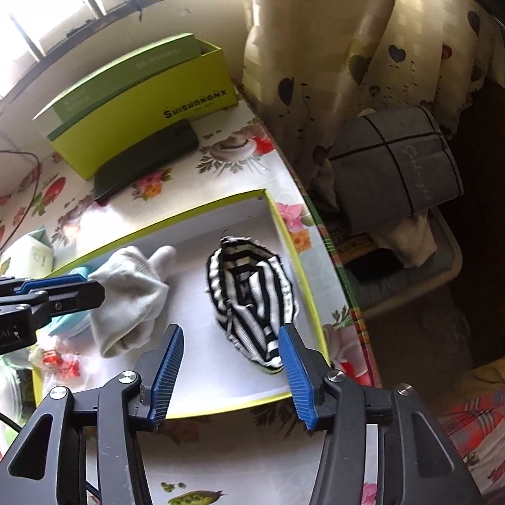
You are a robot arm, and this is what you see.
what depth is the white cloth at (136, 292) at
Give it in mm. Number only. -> 171
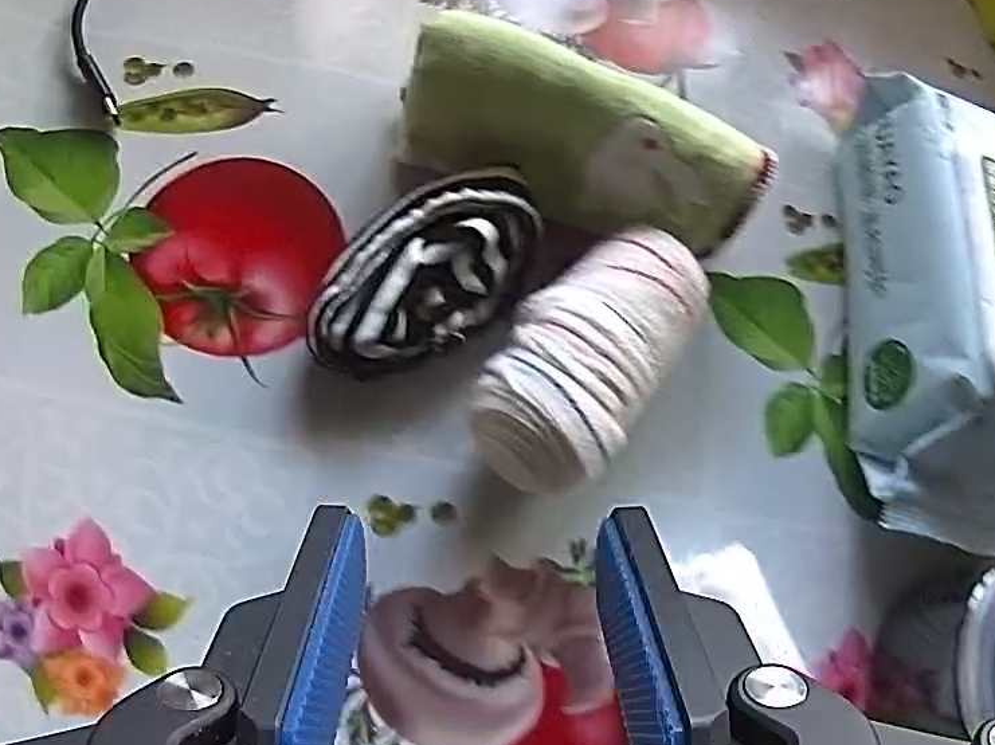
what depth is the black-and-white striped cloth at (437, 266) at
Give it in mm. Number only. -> 234
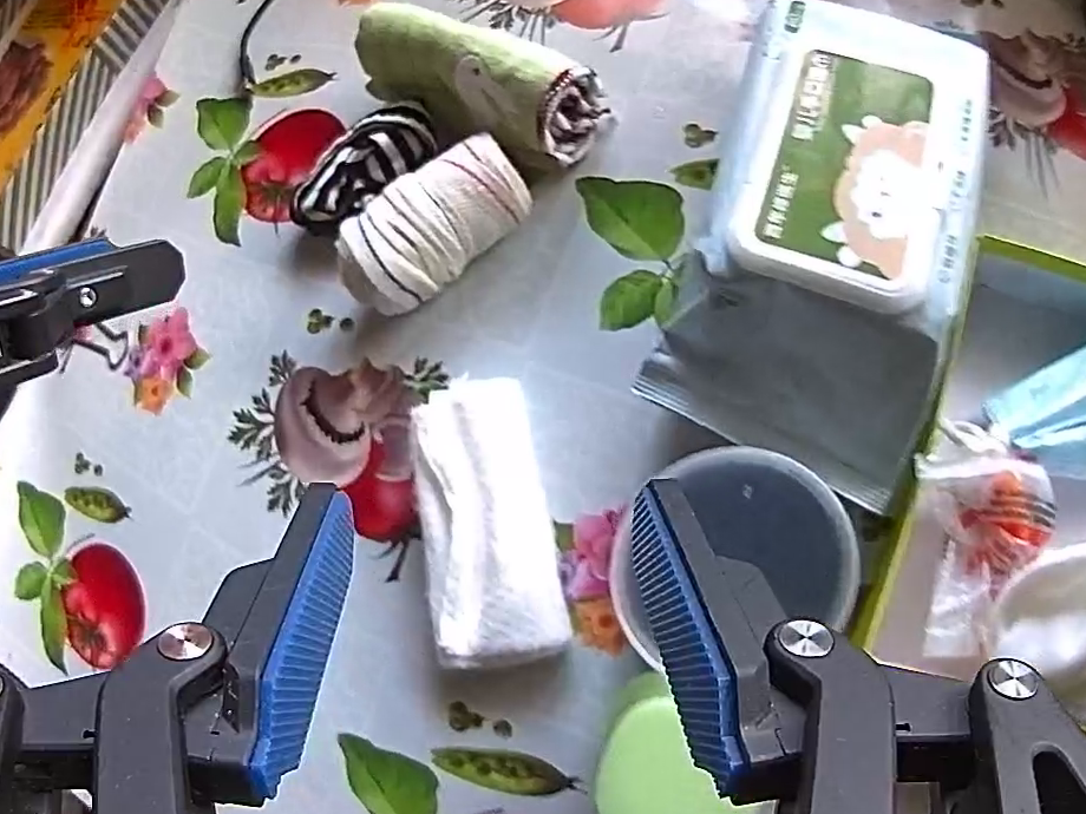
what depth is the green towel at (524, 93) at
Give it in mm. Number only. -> 268
